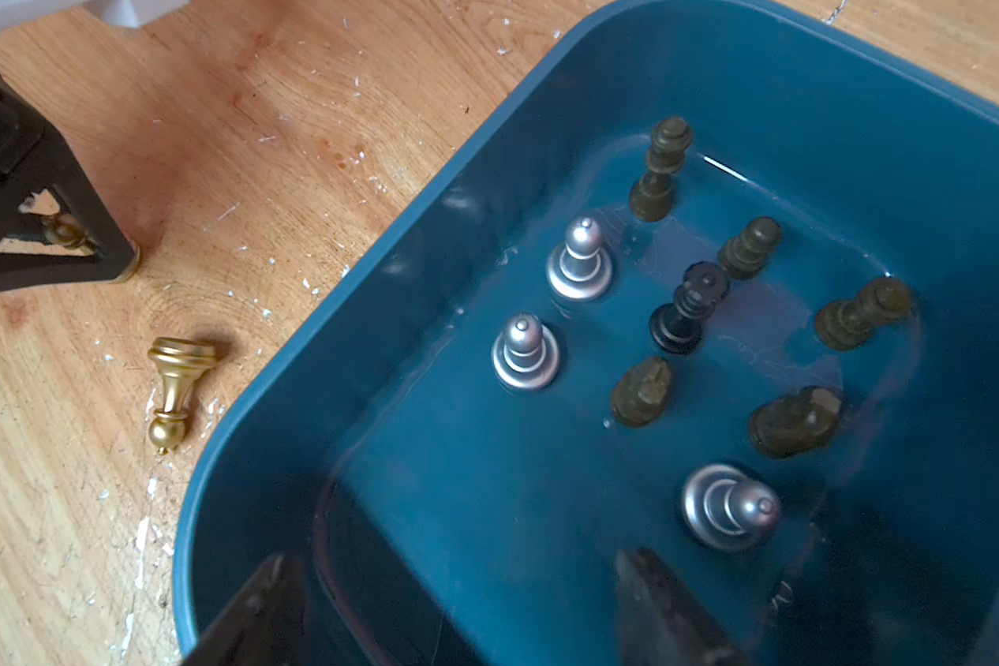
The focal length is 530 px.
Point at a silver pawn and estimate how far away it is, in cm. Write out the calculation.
Location: (578, 262)
Edge pixels: (547, 271), (607, 251)
Apparent span = √((607 − 547)² + (271 − 251)²) = 63 px
Real span ≈ 2.4 cm
Depth = focal length × real span ÷ apparent span = 530 × 2.4 ÷ 63 = 20.2 cm
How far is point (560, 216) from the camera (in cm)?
22.6
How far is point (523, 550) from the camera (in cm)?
18.3
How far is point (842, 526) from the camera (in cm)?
17.0
